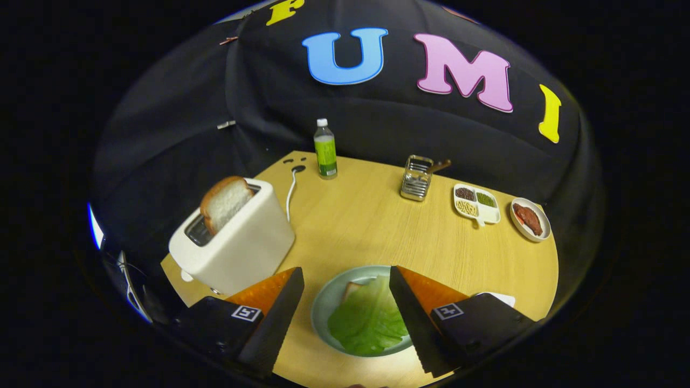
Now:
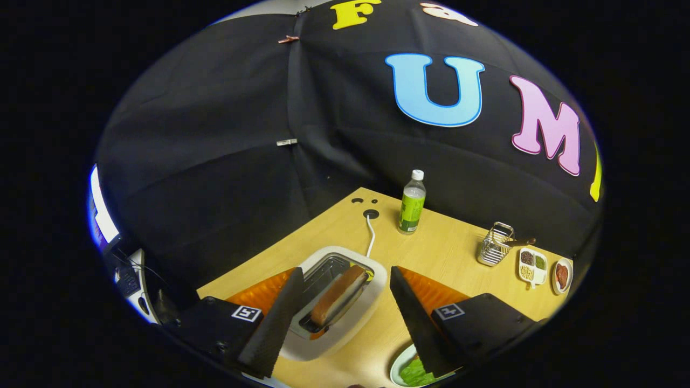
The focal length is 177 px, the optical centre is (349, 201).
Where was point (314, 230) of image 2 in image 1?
hidden
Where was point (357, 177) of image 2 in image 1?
[289, 142]
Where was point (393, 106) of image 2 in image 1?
[309, 77]
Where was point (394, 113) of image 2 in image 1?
[311, 82]
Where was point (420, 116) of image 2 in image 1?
[330, 79]
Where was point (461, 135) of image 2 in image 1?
[371, 89]
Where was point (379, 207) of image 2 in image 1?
[307, 163]
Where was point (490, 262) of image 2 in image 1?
[415, 196]
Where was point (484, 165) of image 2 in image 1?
[397, 110]
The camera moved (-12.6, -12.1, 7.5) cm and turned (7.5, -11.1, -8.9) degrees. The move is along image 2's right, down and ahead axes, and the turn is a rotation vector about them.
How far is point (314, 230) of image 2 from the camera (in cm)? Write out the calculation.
Same point in image 1: hidden, so can't triangulate
Depth ≈ 54.1 cm
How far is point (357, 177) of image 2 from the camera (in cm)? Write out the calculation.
Same point in image 1: (289, 142)
Lens distortion: too large to triangulate
Depth ≈ 79.7 cm
